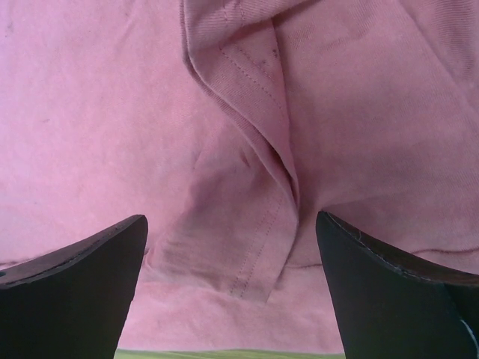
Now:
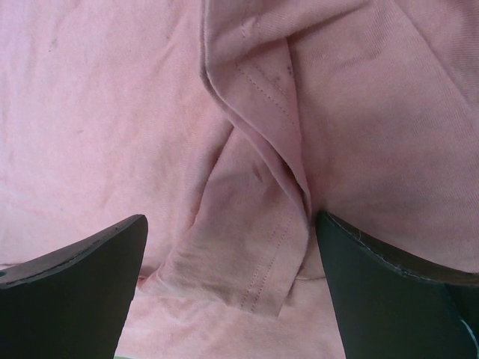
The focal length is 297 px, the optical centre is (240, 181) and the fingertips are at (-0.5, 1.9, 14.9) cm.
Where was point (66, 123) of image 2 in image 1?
[31, 113]
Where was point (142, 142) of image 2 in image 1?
[111, 126]
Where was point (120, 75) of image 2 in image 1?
[82, 57]
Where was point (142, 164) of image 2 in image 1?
[114, 149]
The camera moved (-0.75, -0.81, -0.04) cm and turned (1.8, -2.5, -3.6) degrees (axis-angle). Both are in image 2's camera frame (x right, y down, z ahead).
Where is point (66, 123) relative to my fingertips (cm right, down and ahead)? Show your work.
Match in image 1: (31, 113)
Lens distortion: small
With the camera's turn undone = (31, 113) rotated by (-1.8, 2.5, 3.6) degrees = (55, 112)
Shift in x = 55 − 66 = -11 px
Pixels from centre = 55 − 240 = -185 px
Depth = (focal length × move right − pixels from centre × move ahead) ÷ shift = (297 × (-0.75) − (-185) × (-0.04)) ÷ (-11) = (-222.75 − 7.4) ÷ (-11) = -230.15 ÷ (-11) = 20.9 cm
Right of the camera ≈ -12.5 cm
Down from the camera ≈ -4.1 cm
From the fingertips = (right, down, depth) − fingertips = (-12.5, -4.1, 20.9) − (-0.5, 1.9, 14.9) = (-12.0, -6.0, 6.0) cm
Would closing now pinch that exact spot? no
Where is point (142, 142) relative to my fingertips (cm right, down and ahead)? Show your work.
Match in image 1: (111, 126)
Lens distortion: small
With the camera's turn undone = (111, 126) rotated by (-1.8, 2.5, 3.6) degrees = (130, 129)
Shift in y = 129 − 142 = -13 px
Pixels from centre = 129 − 181 = -52 px
Depth = (focal length × move down − pixels from centre × move ahead) ÷ shift = (297 × (-0.81) − (-52) × (-0.04)) ÷ (-13) = (-240.57 − 2.08) ÷ (-13) = -242.65 ÷ (-13) = 18.7 cm
Right of the camera = (x − centre x) × depth ÷ focal length = (142 − 240) × 18.7 ÷ 297 = -6.2 cm
Down from the camera = (y − centre y) × depth ÷ focal length = (142 − 181) × 18.7 ÷ 297 = -2.5 cm
From the fingertips = (right, down, depth) − fingertips = (-6.2, -2.5, 18.7) − (-0.5, 1.9, 14.9) = (-5.7, -4.4, 3.8) cm
Would closing now pinch that exact spot? no
